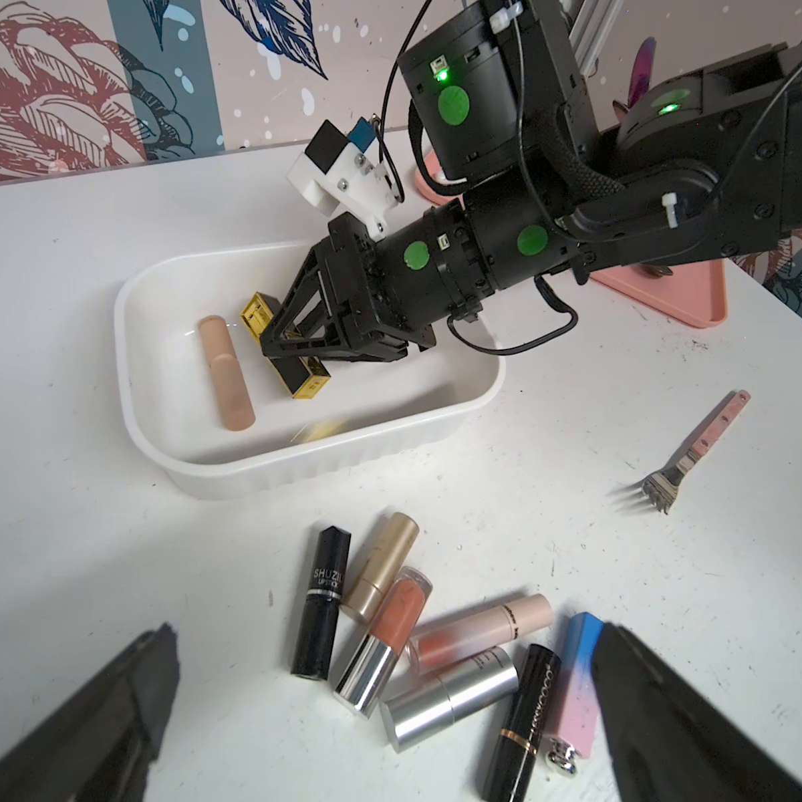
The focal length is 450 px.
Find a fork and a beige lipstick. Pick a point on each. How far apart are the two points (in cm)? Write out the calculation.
Fork: pixel (683, 458), depth: about 38.1 cm
Beige lipstick: pixel (227, 372), depth: about 32.2 cm
Gap in the image plane: about 37.1 cm
Depth gap = 38.1 - 32.2 = 5.9 cm
Total distance = sqrt(gap in the image plane^2 + depth gap^2) = sqrt(37.1^2 + 5.9^2) = 37.6 cm
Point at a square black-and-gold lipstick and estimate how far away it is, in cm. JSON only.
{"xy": [308, 379], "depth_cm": 30.3}
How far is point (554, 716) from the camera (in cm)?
25.3
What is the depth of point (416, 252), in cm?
24.4
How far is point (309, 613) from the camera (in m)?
0.254
